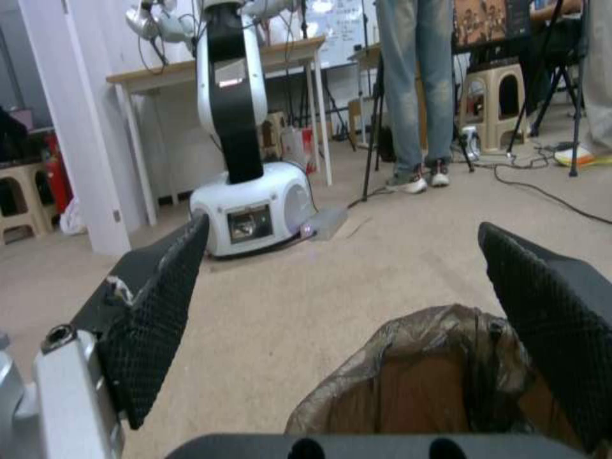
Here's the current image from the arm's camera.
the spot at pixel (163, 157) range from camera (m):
2.20
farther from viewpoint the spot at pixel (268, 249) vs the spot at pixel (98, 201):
spot at pixel (98, 201)
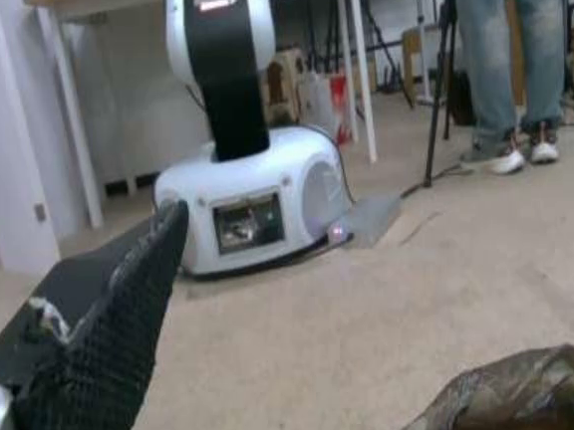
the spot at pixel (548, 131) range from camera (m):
1.45
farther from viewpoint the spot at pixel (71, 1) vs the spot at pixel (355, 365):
spot at pixel (71, 1)
